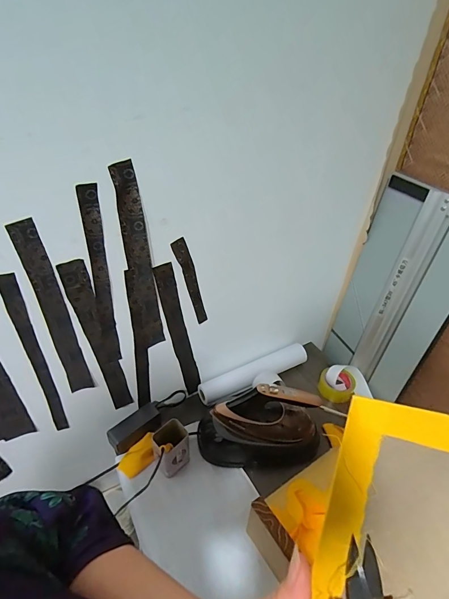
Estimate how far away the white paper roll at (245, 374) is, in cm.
103.1
